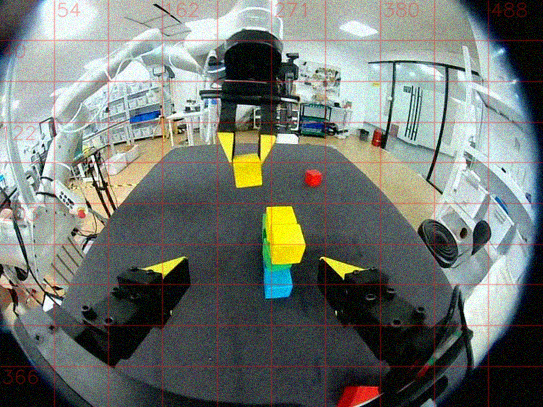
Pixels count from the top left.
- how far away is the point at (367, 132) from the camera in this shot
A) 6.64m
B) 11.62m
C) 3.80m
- C
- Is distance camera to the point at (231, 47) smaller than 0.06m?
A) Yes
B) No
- B
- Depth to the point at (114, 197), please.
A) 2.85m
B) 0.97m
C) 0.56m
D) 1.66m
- D
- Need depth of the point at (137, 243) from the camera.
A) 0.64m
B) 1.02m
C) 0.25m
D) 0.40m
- C
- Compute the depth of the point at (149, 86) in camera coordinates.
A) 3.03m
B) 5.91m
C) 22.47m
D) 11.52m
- A
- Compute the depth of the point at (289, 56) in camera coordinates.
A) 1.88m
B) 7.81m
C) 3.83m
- A
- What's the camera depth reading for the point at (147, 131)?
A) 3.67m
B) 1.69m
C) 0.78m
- A
